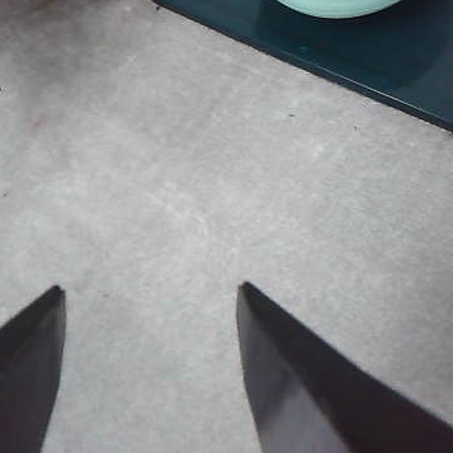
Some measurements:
Horizontal alignment with the teal bowl located at (345, 0) requires moving which way, left or right?

right

For the tool to point directly at the teal bowl located at (345, 0), does it move up or down in the camera picture?

up

gripper pushed 0.1 meters where it points... still short of the teal bowl located at (345, 0)? (Y/N)

Y.

